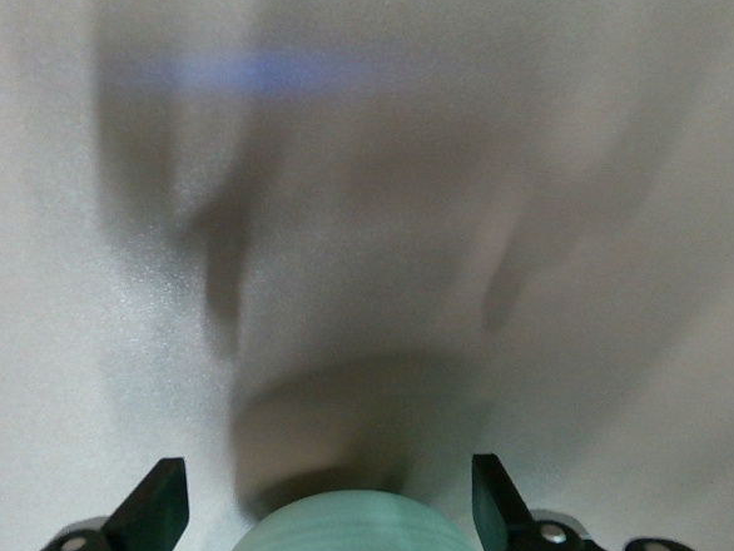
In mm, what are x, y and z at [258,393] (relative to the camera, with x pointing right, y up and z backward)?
(-40, -44, -177)

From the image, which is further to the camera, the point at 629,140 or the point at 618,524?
the point at 618,524

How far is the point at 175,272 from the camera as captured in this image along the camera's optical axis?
14.5 cm

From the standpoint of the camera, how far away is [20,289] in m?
0.142

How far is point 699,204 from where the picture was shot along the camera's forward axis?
0.157m

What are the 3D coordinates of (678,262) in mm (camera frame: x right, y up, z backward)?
(109, 5, -169)

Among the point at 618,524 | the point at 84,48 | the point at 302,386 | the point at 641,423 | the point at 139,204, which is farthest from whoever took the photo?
the point at 618,524

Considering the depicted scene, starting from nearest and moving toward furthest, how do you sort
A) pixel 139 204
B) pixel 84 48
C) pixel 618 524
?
pixel 84 48
pixel 139 204
pixel 618 524

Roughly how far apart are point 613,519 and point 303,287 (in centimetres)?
23.0

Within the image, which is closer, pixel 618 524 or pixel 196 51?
pixel 196 51

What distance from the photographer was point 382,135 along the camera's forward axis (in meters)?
0.131

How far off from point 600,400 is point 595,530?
0.112 meters

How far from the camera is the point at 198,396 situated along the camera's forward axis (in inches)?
6.86

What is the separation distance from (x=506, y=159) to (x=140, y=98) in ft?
0.322

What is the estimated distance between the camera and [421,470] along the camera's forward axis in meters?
0.214

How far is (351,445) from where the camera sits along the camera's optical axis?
0.653ft

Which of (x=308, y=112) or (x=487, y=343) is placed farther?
(x=487, y=343)

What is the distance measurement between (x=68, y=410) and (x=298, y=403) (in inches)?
3.22

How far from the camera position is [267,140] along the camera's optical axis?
128 mm

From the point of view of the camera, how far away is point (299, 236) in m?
0.144

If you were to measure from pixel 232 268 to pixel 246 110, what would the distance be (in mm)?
48

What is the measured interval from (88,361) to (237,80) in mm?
106

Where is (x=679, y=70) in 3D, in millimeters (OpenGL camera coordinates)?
(85, 56, -132)
